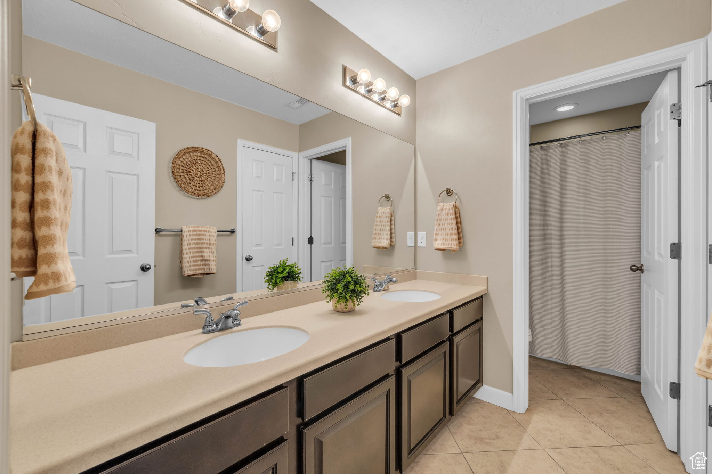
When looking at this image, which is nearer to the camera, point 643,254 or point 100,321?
point 100,321

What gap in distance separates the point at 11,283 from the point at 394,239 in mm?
1929

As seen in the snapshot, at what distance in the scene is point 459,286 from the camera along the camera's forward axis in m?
2.23

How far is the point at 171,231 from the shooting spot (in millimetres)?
1190

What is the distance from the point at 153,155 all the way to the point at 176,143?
3.9 inches

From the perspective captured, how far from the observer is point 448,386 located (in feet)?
5.75

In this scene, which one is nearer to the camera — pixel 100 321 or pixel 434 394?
pixel 100 321

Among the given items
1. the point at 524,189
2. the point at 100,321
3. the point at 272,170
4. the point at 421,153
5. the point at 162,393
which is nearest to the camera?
the point at 162,393

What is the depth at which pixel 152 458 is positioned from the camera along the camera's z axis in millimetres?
649

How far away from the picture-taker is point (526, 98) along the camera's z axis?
2.04m

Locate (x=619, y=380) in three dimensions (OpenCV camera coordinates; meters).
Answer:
(2.04, 1.11, 2.49)

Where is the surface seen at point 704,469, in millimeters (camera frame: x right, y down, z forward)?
(1548, 1032, 1425)

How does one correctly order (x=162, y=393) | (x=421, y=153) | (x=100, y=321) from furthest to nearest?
(x=421, y=153) → (x=100, y=321) → (x=162, y=393)

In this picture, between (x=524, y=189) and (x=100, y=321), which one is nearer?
(x=100, y=321)

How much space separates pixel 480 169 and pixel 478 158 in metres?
0.08

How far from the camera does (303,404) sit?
0.96 metres

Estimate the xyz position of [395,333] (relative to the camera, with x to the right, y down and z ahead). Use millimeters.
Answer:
(163, 397, 1325)

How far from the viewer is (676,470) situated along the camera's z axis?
153cm

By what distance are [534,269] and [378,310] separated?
191cm

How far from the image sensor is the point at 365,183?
2.13 m

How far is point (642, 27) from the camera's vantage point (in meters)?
1.65

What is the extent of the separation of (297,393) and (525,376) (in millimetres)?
1736

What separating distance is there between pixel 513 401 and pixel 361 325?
1.44 m
